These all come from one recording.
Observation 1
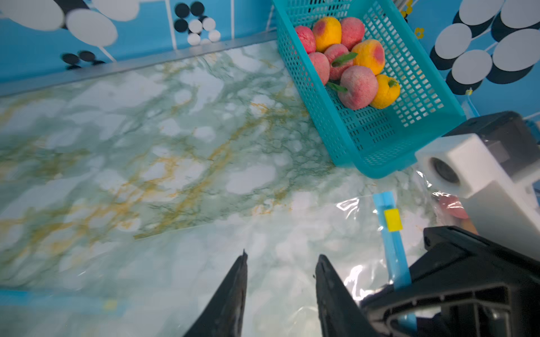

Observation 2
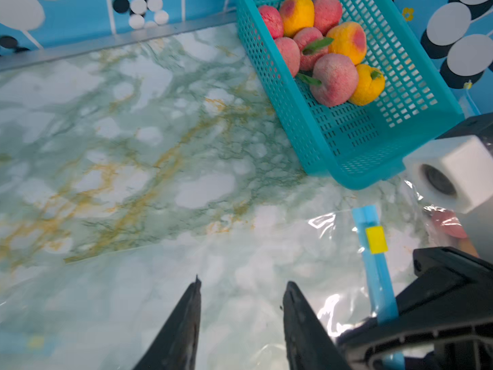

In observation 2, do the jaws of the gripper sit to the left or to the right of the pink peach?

left

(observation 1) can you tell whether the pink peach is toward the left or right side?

right

